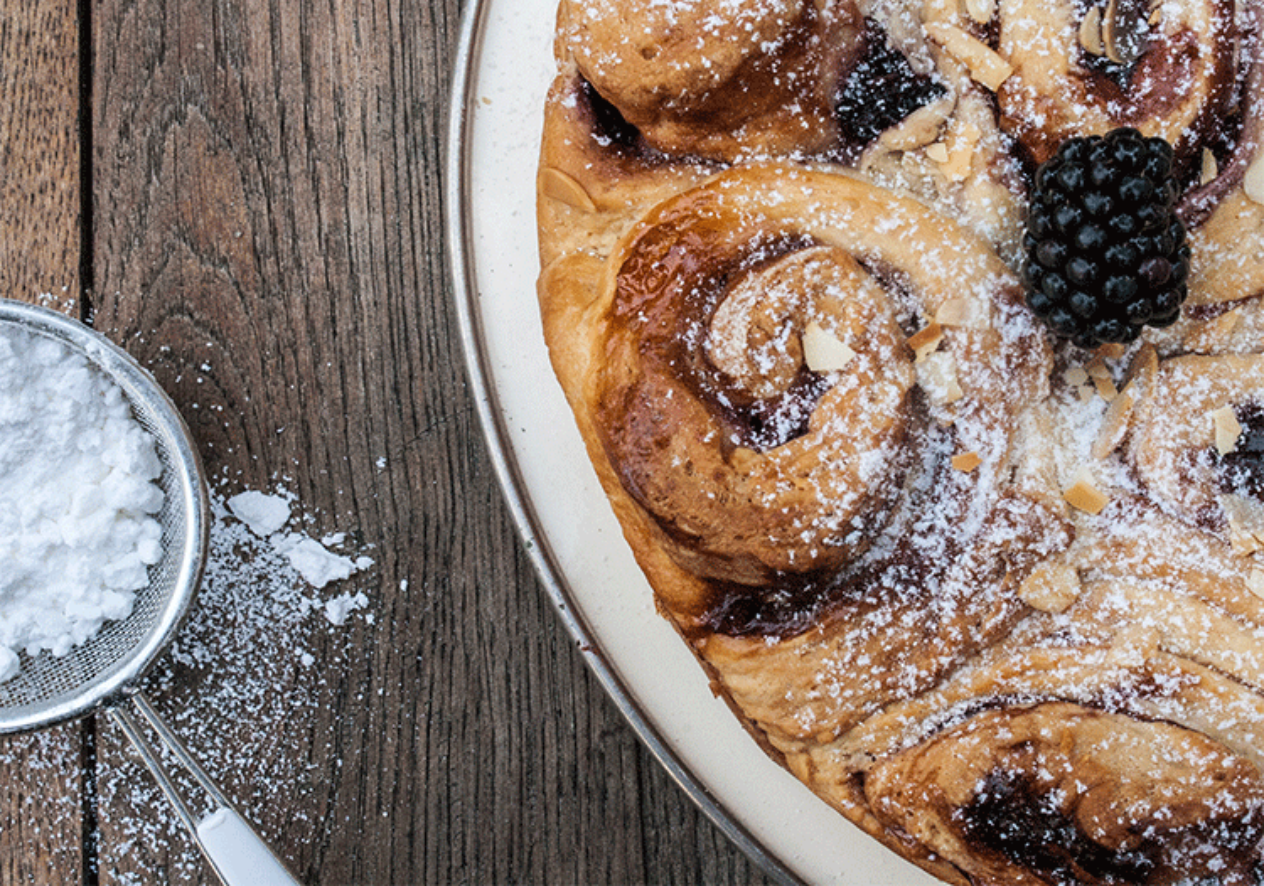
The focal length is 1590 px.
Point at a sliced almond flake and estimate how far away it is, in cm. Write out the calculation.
Pixel: (971, 54)
Edges: (931, 22), (1005, 80)
Size in pixels = √((1005 − 931)² + (80 − 22)²) = 94 px
True size ≈ 1.3 cm
Distance = focal length × true size ÷ size in pixels = 1590 × 1.3 ÷ 94 = 22.0 cm
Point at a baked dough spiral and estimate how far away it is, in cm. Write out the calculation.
Pixel: (755, 388)
Edges: (617, 475), (988, 250)
Size in pixels = √((988 − 617)² + (475 − 250)²) = 434 px
True size ≈ 6.1 cm
Distance = focal length × true size ÷ size in pixels = 1590 × 6.1 ÷ 434 = 22.3 cm
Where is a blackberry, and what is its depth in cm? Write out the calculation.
Pixel: (1106, 240)
Edges: (1097, 344), (1113, 130)
Size in pixels = √((1113 − 1097)² + (344 − 130)²) = 215 px
True size ≈ 2.9 cm
Distance = focal length × true size ÷ size in pixels = 1590 × 2.9 ÷ 215 = 21.4 cm
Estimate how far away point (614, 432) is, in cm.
22.3
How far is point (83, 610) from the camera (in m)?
0.289
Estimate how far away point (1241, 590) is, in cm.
22.5
